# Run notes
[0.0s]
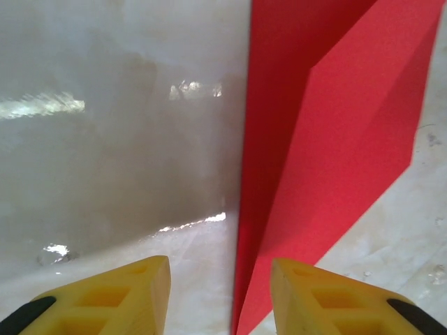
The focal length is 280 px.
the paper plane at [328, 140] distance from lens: 12.1 centimeters.
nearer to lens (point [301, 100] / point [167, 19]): Point [167, 19].
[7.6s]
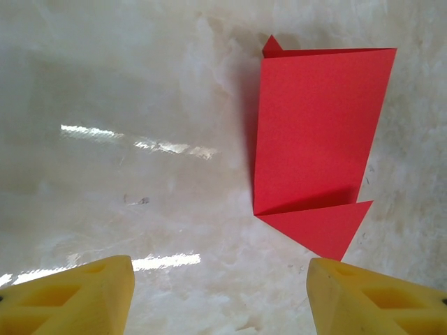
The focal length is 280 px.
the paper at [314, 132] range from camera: 16.6 centimeters.
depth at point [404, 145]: 30.7 centimeters.
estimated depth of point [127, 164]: 13.3 centimeters.
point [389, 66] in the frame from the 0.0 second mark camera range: 12.0 centimeters.
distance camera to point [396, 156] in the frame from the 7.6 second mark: 29.9 centimeters.
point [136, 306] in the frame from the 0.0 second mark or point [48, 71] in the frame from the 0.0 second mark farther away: Point [48, 71] in the frame from the 0.0 second mark.
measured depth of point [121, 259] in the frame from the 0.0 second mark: 10.8 centimeters.
